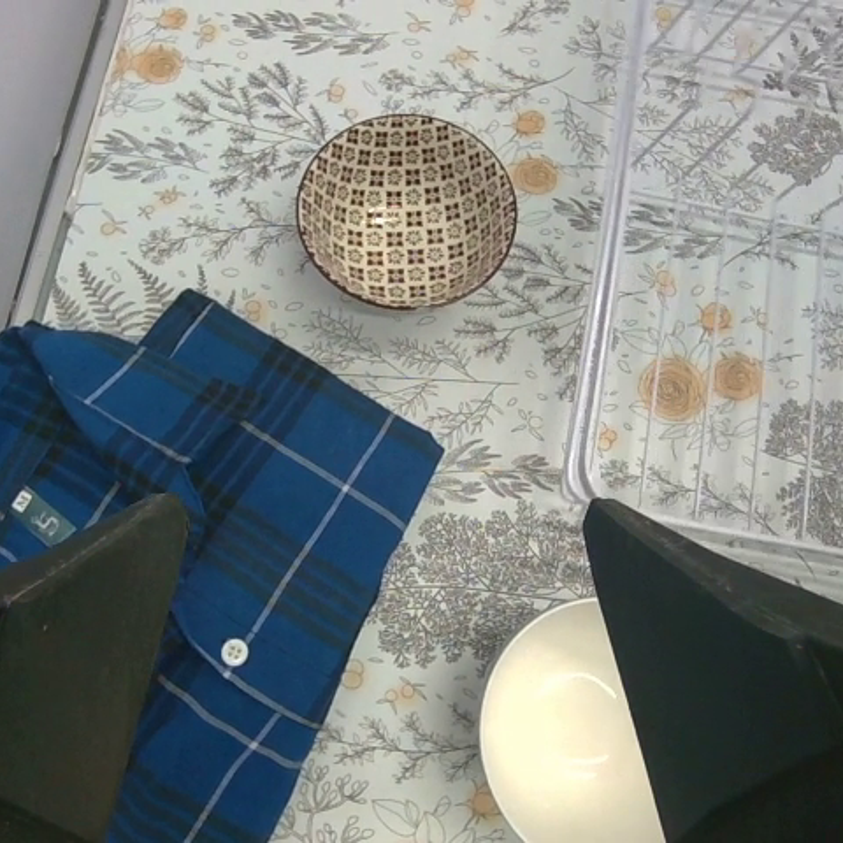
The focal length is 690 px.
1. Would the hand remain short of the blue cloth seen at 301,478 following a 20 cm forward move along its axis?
Nope
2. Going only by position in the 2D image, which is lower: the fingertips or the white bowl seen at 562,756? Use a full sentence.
The white bowl seen at 562,756 is lower in the 2D image.
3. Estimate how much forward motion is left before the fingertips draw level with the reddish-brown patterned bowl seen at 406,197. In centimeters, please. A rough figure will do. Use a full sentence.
The forward distance from the fingertips along the gripper's pointing direction to the reddish-brown patterned bowl seen at 406,197 is 29 cm.
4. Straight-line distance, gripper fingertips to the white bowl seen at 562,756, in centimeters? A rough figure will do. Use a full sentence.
The gap between the jaw tips and the white bowl seen at 562,756 is about 27 cm.
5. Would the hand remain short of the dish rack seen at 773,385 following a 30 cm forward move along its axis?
Nope
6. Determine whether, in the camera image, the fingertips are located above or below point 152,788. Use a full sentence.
The fingertips appear above point 152,788 in the camera image.
